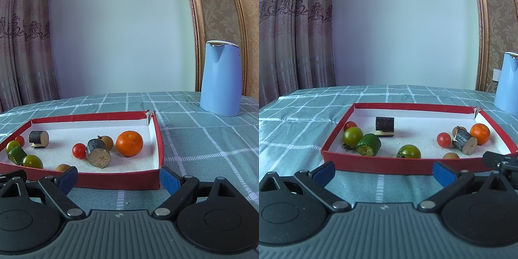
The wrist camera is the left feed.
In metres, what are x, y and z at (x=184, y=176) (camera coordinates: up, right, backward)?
(-0.032, 0.039, -0.095)

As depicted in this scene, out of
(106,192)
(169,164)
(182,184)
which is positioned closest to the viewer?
(182,184)

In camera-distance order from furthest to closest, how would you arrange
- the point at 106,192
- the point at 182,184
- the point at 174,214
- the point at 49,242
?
the point at 106,192, the point at 182,184, the point at 174,214, the point at 49,242

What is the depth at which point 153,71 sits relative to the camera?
104.1 centimetres

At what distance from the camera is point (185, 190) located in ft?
0.245

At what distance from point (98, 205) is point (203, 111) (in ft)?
1.351

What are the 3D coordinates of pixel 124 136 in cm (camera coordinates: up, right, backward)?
(-1.2, -0.9, -23.7)

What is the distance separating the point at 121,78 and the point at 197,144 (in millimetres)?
988

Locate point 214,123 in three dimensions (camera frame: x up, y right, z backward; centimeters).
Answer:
(1.6, 21.9, -34.2)

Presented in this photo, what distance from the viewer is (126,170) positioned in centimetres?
21.4

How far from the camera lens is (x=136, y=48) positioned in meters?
0.995

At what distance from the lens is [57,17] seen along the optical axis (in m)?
0.964

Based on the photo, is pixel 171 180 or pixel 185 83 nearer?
pixel 171 180

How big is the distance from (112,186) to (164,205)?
12.6cm

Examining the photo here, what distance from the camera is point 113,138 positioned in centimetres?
29.6

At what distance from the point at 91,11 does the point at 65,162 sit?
1253 millimetres

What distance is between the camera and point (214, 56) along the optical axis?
35.1cm

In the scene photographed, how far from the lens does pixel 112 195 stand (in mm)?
172

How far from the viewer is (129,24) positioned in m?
0.916

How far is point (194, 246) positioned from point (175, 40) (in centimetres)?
112.9

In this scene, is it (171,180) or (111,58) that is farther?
(111,58)

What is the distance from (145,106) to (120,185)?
0.333 meters

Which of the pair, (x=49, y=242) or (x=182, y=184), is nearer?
(x=49, y=242)
